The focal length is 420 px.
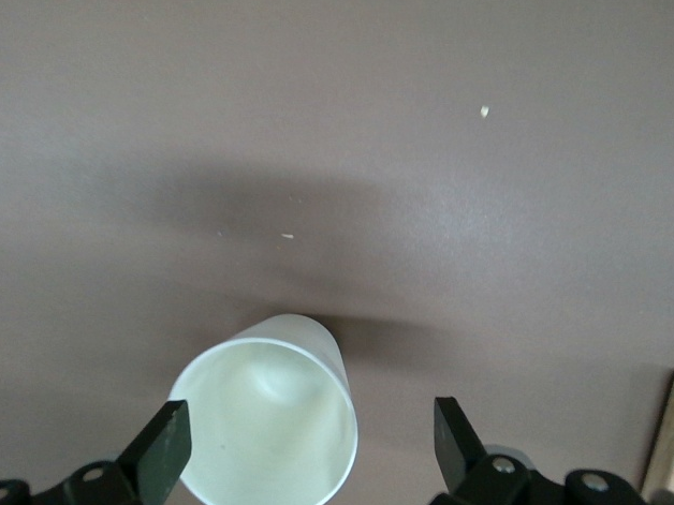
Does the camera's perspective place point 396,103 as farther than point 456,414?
Yes

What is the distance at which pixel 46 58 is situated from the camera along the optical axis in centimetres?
23.2

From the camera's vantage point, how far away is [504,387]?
9.17 inches

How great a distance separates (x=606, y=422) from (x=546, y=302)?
0.256 ft

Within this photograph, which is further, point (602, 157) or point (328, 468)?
point (602, 157)

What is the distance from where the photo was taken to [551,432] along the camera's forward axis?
0.767 ft

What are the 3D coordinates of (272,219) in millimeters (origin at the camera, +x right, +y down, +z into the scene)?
(-36, -19, 233)

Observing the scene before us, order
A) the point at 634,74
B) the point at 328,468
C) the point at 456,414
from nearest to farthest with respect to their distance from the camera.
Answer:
the point at 456,414 < the point at 328,468 < the point at 634,74

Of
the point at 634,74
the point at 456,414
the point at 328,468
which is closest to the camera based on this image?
the point at 456,414

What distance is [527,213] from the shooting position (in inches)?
8.81

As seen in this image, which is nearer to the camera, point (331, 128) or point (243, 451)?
point (243, 451)

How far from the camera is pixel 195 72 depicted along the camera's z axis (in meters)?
0.228

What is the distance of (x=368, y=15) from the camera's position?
220 millimetres

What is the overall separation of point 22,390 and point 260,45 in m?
0.248

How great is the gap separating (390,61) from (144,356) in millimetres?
218

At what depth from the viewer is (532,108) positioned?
219mm

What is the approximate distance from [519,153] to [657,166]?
2.86 inches

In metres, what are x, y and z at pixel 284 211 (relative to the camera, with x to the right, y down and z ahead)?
(-0.029, -0.023, 0.232)

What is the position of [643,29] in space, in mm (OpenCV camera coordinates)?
(158, -115, 212)

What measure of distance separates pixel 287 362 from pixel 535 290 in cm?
14.4

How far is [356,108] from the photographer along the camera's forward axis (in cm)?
22.5

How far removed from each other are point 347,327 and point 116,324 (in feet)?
0.446

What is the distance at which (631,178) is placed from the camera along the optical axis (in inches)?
8.62
